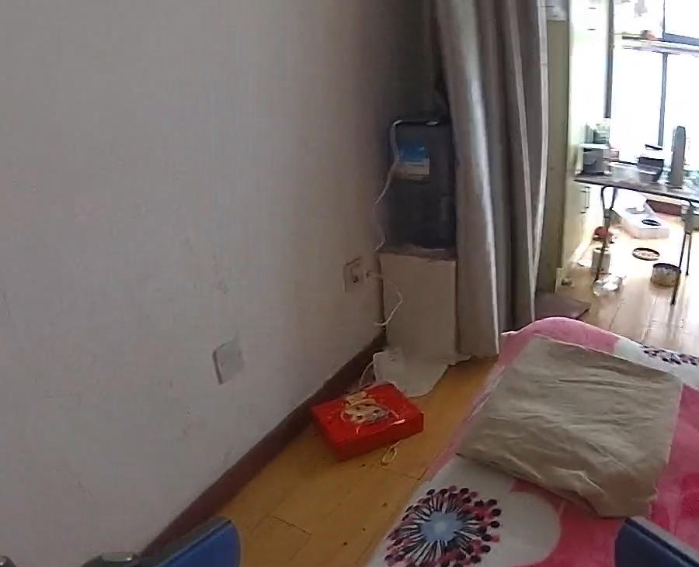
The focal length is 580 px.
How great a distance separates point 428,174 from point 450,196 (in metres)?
0.101

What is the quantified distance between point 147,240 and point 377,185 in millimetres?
827

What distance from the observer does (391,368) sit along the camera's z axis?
179.3 cm

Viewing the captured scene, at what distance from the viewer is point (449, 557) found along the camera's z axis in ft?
1.766

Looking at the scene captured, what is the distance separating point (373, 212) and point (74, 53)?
1050mm

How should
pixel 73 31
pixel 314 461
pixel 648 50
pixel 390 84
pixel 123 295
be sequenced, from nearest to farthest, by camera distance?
pixel 73 31 → pixel 123 295 → pixel 314 461 → pixel 390 84 → pixel 648 50

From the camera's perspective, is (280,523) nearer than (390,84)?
Yes

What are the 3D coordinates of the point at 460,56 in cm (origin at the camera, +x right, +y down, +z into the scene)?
(33.2, -75.1, 177.4)

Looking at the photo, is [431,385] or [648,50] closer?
[431,385]

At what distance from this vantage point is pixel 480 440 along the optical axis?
2.233ft

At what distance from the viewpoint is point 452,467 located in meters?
0.669

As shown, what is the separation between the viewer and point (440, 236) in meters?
1.853

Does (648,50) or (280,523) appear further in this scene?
(648,50)

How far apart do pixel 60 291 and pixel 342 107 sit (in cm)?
93.2

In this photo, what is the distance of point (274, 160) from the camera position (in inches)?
55.03

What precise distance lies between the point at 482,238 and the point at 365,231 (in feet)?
1.153

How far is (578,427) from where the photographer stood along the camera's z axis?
0.664m

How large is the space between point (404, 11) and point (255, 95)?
0.778 m

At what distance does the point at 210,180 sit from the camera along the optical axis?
1241mm

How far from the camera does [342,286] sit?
66.40 inches

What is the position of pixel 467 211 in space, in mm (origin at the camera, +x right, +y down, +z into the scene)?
(351, -225, 1745)

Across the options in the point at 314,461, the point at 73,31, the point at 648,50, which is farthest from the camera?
the point at 648,50

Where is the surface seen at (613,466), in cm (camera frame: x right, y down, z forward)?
(30.2, 20.5, 59.6)
